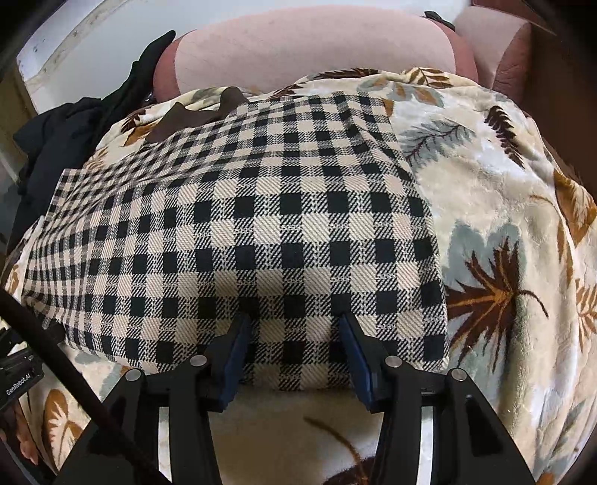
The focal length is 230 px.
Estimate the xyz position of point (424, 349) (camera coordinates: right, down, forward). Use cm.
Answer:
(7.1, 5.1, 10.3)

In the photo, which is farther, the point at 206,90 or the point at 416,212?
the point at 206,90

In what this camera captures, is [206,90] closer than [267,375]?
No

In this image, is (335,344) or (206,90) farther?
(206,90)

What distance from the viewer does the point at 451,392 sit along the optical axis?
54mm

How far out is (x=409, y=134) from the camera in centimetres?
22.2

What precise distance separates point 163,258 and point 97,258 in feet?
0.242

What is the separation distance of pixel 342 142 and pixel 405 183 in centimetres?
6.2

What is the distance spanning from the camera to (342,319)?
108 mm

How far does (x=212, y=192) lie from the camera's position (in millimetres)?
132

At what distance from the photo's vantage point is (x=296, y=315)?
0.119 meters

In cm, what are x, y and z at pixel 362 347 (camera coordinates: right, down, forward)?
(2.8, 3.7, 8.5)

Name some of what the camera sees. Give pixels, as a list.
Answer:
- black cable (52, 356)
- pink sofa cushion (306, 49)

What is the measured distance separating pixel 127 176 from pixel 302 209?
0.223m

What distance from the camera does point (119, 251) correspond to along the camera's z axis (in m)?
0.135

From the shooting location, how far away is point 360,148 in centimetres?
15.3

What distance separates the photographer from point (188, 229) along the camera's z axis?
0.130m
